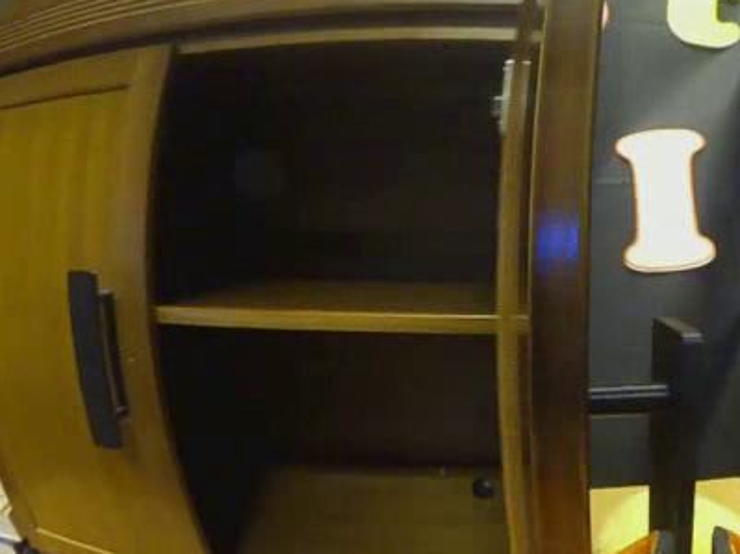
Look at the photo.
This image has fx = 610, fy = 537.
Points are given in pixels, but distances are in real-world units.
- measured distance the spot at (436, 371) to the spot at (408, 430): 10.0 centimeters
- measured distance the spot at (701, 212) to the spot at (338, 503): 83.6 centimeters
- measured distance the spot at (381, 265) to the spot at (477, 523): 35.8 centimeters
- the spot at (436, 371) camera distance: 76.9 centimeters
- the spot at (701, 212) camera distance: 95.2 centimeters
